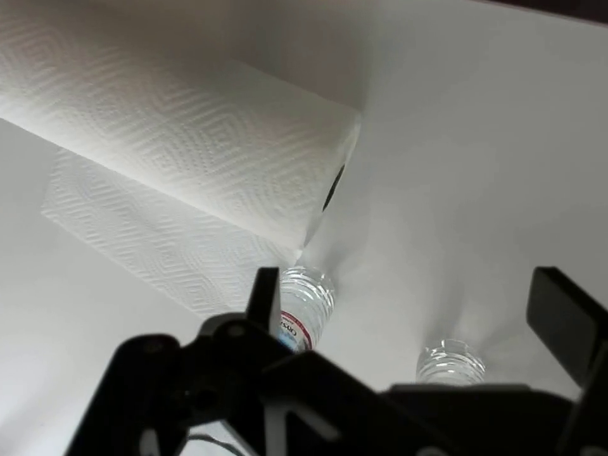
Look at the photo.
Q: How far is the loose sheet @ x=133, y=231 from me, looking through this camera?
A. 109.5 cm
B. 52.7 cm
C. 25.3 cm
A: B
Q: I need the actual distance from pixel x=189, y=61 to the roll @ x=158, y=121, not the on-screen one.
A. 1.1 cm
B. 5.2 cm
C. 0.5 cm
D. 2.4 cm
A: B
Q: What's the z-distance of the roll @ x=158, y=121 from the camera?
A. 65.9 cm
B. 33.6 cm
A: B
